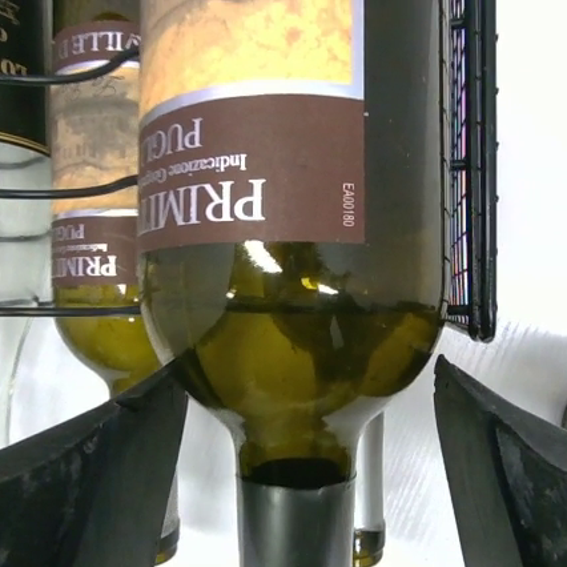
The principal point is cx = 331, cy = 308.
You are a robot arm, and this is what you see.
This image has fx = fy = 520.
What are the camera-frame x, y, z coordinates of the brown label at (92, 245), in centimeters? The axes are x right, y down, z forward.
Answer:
(-9.1, -2.4, 19.8)
